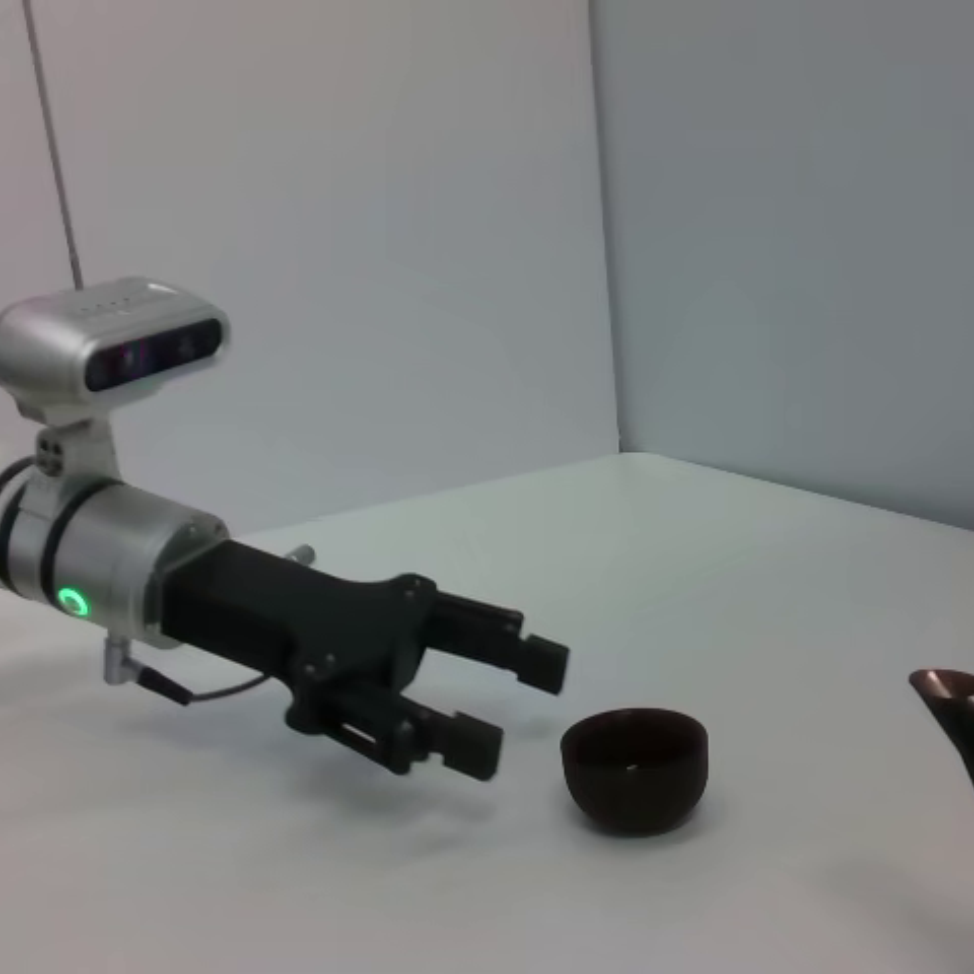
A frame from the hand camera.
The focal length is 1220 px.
the teacup near (636, 768) span across	5cm
estimated depth of the teacup near (636, 768)	44cm
